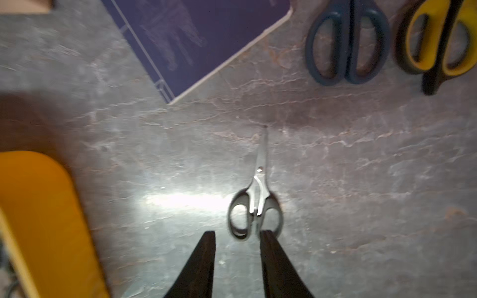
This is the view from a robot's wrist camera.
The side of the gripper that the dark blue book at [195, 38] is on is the left.
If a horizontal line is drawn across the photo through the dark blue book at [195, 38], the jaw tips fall below it.
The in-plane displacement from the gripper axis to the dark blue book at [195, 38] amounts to 3.5 cm to the left and 10.1 cm up.
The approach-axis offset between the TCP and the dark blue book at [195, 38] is 10.3 cm.
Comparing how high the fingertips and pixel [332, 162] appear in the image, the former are lower.
